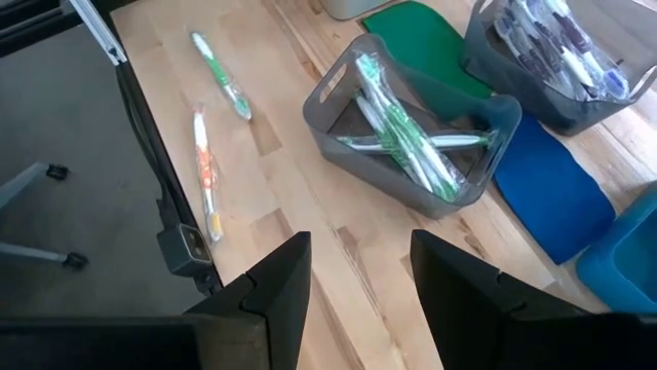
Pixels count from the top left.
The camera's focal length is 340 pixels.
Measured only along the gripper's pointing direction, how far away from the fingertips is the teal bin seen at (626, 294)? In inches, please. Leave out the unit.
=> 5.8
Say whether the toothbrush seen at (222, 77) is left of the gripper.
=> Yes
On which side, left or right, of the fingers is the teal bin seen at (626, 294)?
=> right
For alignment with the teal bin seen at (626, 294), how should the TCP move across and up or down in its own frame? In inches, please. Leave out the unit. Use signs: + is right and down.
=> (9.9, 5.6)
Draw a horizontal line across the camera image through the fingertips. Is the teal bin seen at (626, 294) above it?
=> No
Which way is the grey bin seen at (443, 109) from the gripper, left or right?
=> right
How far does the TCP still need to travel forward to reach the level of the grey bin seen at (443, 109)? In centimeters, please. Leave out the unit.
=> 33.0
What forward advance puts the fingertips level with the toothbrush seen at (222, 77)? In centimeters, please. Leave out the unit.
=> 38.7
